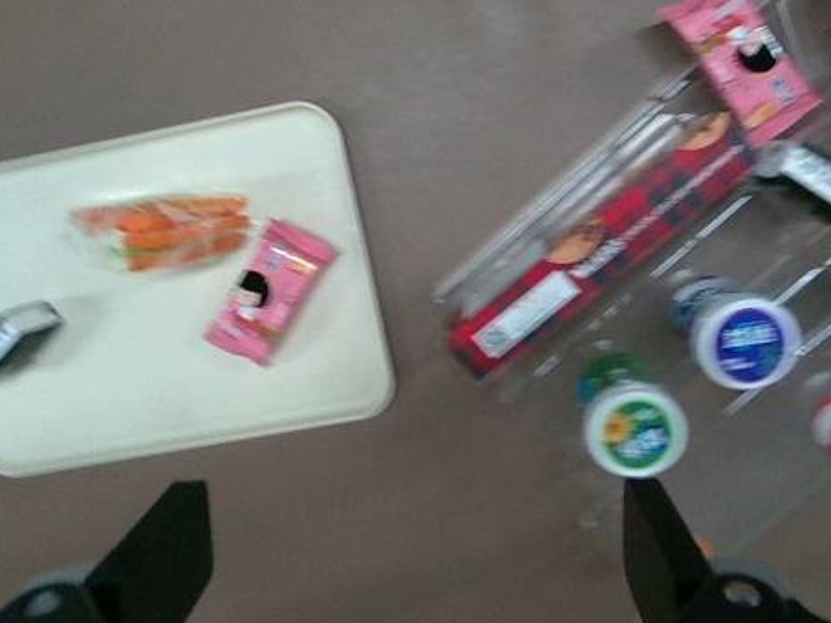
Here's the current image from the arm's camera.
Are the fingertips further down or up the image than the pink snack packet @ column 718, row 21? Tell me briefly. In the image, the fingertips appear further down.
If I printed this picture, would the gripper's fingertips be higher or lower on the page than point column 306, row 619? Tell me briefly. In the picture, the gripper's fingertips appear higher than point column 306, row 619.
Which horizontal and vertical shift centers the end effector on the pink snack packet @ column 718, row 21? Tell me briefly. Adjust 0.180 metres right and 0.162 metres up.
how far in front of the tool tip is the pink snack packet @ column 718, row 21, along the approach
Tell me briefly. It's 0.351 metres.
